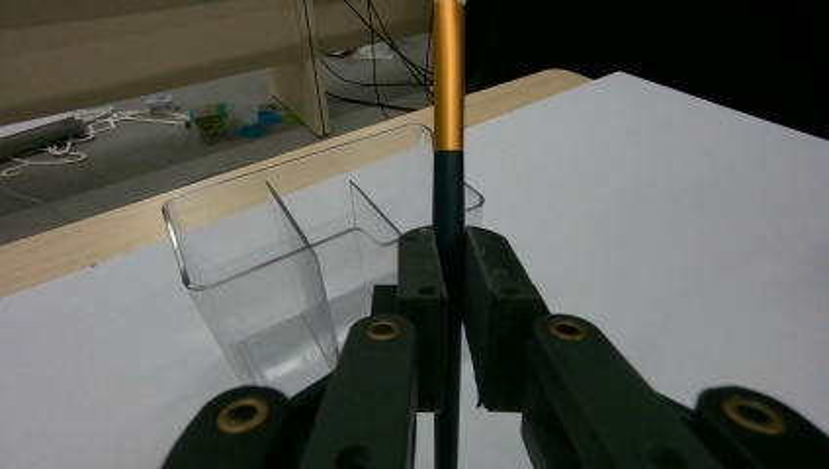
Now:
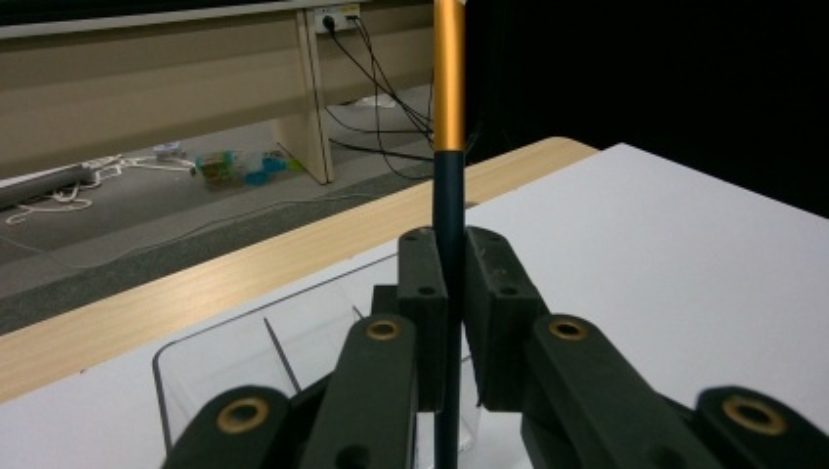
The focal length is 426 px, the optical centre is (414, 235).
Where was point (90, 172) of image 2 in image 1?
[83, 126]
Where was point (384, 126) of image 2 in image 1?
[381, 79]
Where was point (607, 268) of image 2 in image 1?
[597, 179]
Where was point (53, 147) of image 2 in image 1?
[44, 94]
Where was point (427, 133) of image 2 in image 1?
[426, 87]
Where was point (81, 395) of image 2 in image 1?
[94, 284]
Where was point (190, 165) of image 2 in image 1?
[184, 118]
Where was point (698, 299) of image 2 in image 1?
[684, 205]
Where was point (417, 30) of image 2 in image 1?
out of view
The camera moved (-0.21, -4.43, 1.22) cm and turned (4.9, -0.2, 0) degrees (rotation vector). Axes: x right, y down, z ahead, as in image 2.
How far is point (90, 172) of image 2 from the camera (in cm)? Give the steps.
Match in image 1: (83, 126)
Lens distortion: small
Corrected for the turn = (83, 126) rotated by (-4.9, 0.2, 0) degrees = (91, 164)
Shift in y = 164 − 172 = -8 px, too small to triangulate
Depth by eye ≈ 195.6 cm
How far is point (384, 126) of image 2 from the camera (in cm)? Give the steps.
Match in image 1: (381, 79)
Lens distortion: small
Corrected for the turn = (381, 79) rotated by (-4.9, 0.2, 0) degrees = (383, 119)
Shift in y = 119 − 126 = -7 px, too small to triangulate
Depth by eye ≈ 234.2 cm
